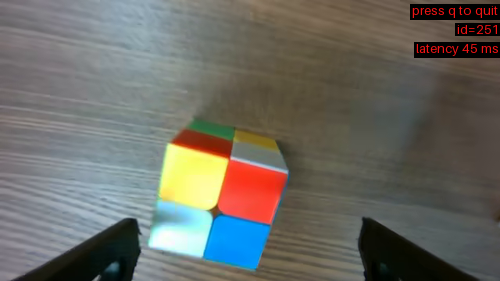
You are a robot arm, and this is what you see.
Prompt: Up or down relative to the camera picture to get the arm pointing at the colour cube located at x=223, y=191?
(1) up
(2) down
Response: 1

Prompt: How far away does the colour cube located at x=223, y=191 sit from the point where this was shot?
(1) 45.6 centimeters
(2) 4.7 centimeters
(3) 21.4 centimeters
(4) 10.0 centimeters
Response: 4

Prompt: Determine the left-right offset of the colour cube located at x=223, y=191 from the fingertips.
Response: left: 1.0 centimeters

